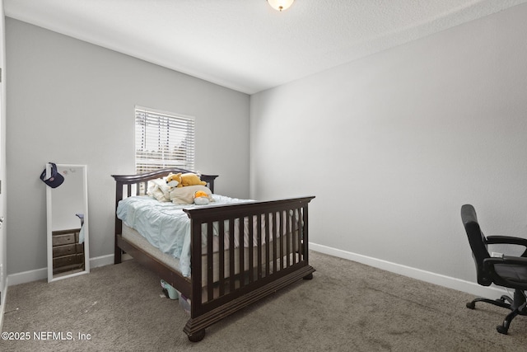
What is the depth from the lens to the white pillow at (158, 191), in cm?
292.4
